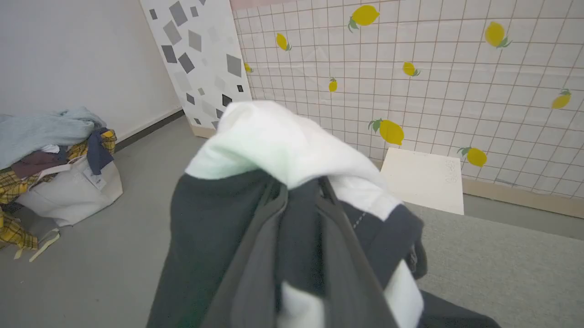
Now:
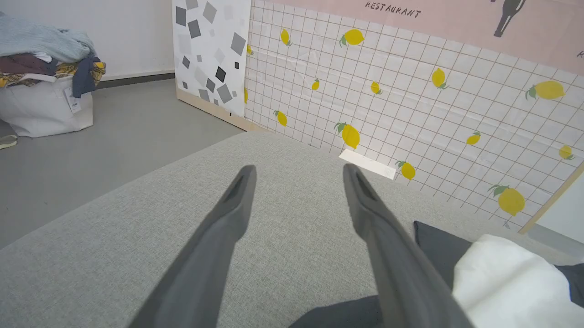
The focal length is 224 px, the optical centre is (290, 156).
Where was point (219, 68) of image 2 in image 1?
[223, 96]
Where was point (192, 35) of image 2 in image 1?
[187, 70]
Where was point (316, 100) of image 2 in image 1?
[339, 102]
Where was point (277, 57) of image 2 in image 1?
[280, 67]
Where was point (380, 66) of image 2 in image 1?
[410, 40]
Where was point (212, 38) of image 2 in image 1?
[206, 67]
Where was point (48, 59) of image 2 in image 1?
[56, 149]
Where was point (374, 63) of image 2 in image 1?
[401, 39]
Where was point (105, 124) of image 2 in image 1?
[134, 186]
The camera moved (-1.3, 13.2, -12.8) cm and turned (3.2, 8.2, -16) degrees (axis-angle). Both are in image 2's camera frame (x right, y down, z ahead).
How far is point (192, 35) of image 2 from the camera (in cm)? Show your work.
Same point in image 1: (187, 70)
Lens distortion: small
Without the rotation = (187, 70) rotated by (-3.2, -8.2, 16) degrees = (177, 48)
Shift in x = 177 - 192 = -15 px
Pixels from centre = 177 - 290 = -113 px
Depth = (focal length * move right - pixels from centre * move ahead) / shift = (224 * (-1.3) - (-113) * (-12.8)) / (-15) = (-291.2 - 1446.4) / (-15) = -1737.6 / (-15) = 115.8 cm
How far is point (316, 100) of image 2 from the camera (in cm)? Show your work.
Same point in image 1: (339, 102)
Lens distortion: small
Without the rotation = (339, 102) rotated by (-3.2, -8.2, 16) degrees = (317, 127)
Shift in y = 127 - 100 = 27 px
Pixels from centre = 127 - 156 = -29 px
Depth = (focal length * move down - pixels from centre * move ahead) / shift = (224 * 13.2 - (-29) * (-12.8)) / 27 = (2956.8 - 371.2) / 27 = 2585.6 / 27 = 95.8 cm
